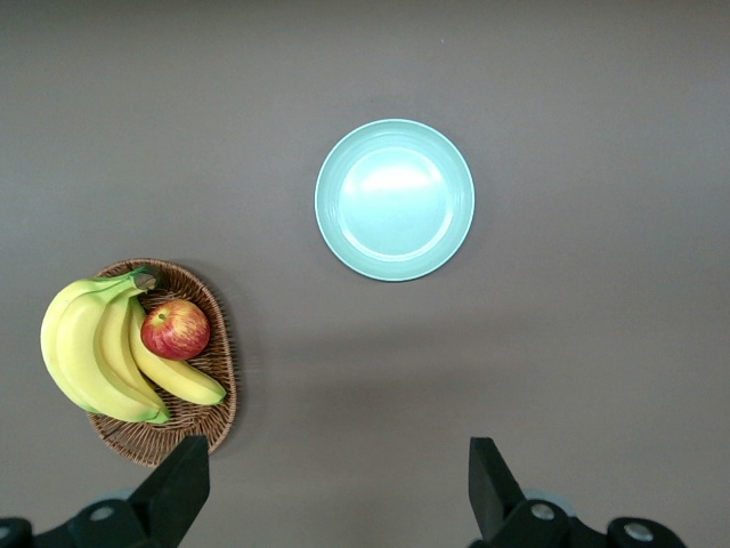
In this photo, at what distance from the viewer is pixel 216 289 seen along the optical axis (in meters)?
0.588

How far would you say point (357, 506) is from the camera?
0.610 m

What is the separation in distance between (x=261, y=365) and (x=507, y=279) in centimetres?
34.5

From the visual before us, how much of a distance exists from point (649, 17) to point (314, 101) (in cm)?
42.4

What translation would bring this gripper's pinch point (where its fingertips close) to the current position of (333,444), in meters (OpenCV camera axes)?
(-0.037, 0.164, 0.439)

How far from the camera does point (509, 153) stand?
559mm

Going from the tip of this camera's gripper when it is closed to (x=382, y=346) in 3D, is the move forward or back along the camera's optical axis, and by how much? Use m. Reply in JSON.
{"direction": "forward", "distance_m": 0.423}

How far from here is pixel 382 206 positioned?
566 millimetres

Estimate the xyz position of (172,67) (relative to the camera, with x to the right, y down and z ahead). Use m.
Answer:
(-0.251, -0.271, 0.563)

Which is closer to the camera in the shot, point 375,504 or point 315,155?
point 315,155

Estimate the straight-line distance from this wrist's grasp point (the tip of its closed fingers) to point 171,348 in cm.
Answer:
43.5

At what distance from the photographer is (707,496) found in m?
0.591

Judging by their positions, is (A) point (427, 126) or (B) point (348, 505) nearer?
(A) point (427, 126)

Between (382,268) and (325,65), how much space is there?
0.875ft

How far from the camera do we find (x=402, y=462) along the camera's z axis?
60.2 cm

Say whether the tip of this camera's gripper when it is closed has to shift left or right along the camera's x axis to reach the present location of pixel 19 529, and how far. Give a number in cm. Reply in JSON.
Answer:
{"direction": "left", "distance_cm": 6.6}

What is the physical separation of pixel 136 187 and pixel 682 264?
718mm

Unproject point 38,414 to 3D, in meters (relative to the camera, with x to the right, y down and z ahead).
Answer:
(-0.463, 0.191, 0.614)

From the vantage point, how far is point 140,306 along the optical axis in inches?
22.21

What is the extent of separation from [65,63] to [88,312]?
0.333 meters

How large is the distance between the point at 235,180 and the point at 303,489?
16.87 inches

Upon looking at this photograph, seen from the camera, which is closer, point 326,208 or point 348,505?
point 326,208

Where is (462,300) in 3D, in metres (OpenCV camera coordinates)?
(0.123, 0.029, 0.578)

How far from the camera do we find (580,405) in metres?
0.586

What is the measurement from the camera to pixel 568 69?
54.6 centimetres
